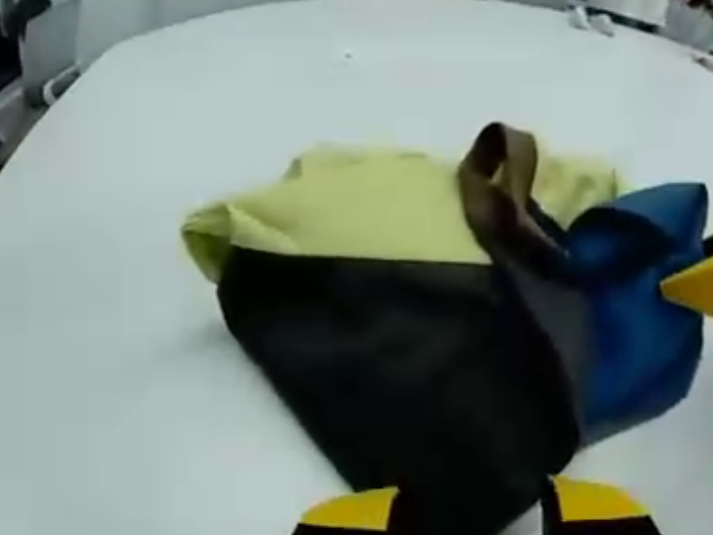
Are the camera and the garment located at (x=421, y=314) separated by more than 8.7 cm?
yes
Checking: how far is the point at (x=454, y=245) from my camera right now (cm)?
15.9 cm
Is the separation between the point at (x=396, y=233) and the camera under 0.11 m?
no
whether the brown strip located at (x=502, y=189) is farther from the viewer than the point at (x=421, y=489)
yes
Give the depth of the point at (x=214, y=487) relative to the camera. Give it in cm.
13.3 cm
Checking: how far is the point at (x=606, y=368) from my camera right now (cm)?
13.6 cm
